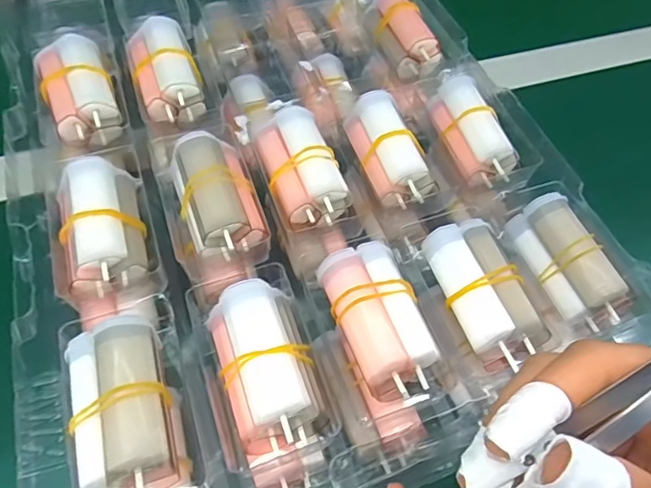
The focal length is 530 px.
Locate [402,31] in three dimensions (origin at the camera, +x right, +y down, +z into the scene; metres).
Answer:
(0.050, -0.139, 0.343)

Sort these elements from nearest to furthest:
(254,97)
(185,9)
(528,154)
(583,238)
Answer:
1. (583,238)
2. (528,154)
3. (254,97)
4. (185,9)

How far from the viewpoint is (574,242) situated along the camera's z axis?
0.812 ft

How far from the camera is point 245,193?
278 mm

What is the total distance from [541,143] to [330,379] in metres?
0.179

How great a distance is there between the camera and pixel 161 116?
0.311 m

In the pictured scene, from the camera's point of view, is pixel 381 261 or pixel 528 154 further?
pixel 528 154

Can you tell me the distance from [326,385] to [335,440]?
2.6 centimetres

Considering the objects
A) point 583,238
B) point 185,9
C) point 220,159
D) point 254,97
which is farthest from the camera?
point 185,9

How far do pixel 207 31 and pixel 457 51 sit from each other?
187mm

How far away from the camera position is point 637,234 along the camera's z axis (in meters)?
0.943

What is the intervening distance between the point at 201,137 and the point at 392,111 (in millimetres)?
104

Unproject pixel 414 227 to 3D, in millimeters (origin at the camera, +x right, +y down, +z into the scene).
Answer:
(51, -9, 302)

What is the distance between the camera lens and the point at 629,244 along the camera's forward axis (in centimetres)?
96.5

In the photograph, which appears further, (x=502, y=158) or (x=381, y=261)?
(x=502, y=158)

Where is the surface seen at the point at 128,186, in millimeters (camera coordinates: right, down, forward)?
(-101, -30, 283)

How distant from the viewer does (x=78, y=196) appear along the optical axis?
0.859 ft

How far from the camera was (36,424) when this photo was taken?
0.689 ft

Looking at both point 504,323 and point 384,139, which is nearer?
point 504,323

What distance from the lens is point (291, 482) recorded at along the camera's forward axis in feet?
0.762

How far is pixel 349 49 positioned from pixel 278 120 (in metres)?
0.152

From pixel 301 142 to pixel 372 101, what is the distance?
5.0 centimetres

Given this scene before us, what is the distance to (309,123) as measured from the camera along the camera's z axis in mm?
290
